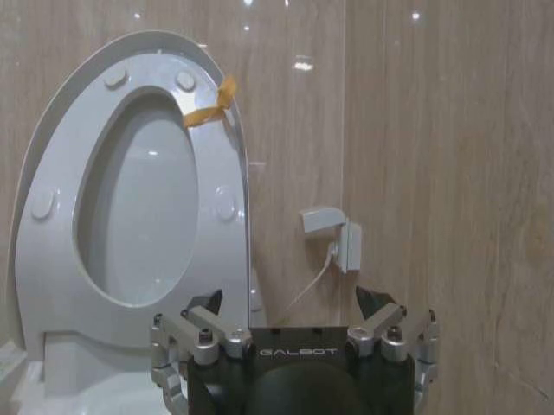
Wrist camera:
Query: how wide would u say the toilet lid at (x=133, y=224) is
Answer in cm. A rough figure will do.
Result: 35
